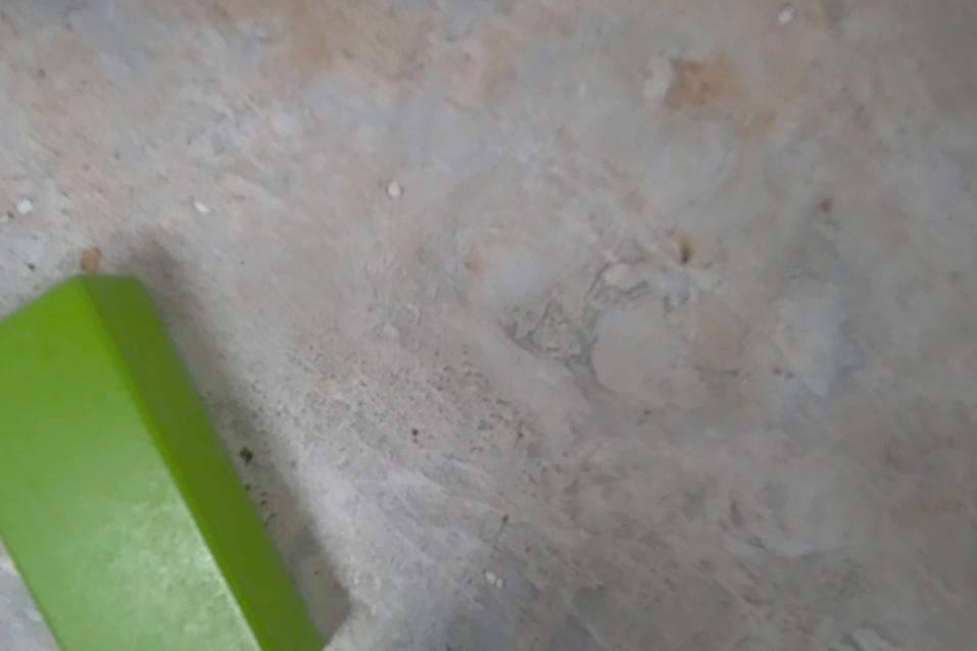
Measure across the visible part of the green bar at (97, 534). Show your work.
True size: about 3.3 cm
Edges: (21, 576), (232, 462)
Size in pixels = sqrt((232 - 21)^2 + (576 - 462)^2) = 240 px
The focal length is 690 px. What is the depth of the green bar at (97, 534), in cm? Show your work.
Depth = focal length * true size / size in pixels = 690 * 3.3 / 240 = 9.5 cm
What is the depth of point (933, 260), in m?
0.090
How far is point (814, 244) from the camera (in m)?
0.091
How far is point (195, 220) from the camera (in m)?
0.102
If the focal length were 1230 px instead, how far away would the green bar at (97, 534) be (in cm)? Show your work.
Depth = focal length * true size / size in pixels = 1230 * 3.3 / 240 = 16.9 cm
